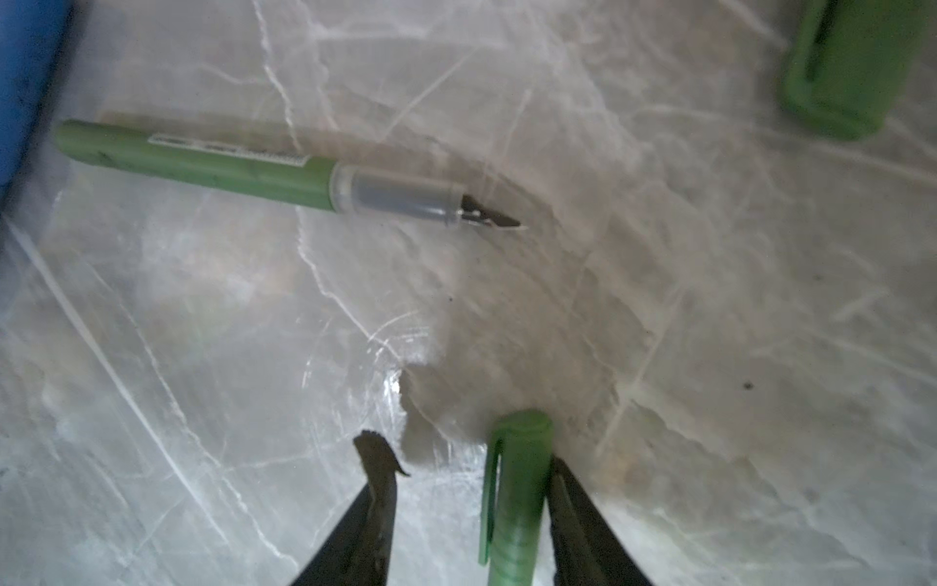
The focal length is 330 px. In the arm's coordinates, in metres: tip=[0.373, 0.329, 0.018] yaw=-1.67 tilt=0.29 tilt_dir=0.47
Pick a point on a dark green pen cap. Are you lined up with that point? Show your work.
Dark green pen cap: pixel (857, 43)
Spot straight below the gripper: (467, 462)
Offset right in the image ~ 0.071 m
Offset up in the image ~ 0.096 m
Image right, in the arm's axes = (cos(yaw), sin(yaw)) = (cos(-1.67), sin(-1.67)) = (-0.099, -0.995)
Image up, in the arm's axes = (-sin(yaw), cos(yaw)) = (0.995, -0.099)
Move = offset right * image right + offset up * image up = 0.071 * (-0.099, -0.995) + 0.096 * (0.995, -0.099) = (0.088, -0.080) m
Target = tip + move = (0.373, 0.329) + (0.088, -0.080) = (0.461, 0.249) m
Length of the move = sqrt(0.088**2 + (-0.080)**2) = 0.119 m
Lined up (within 0.02 m)? 0.119 >= 0.02, so no
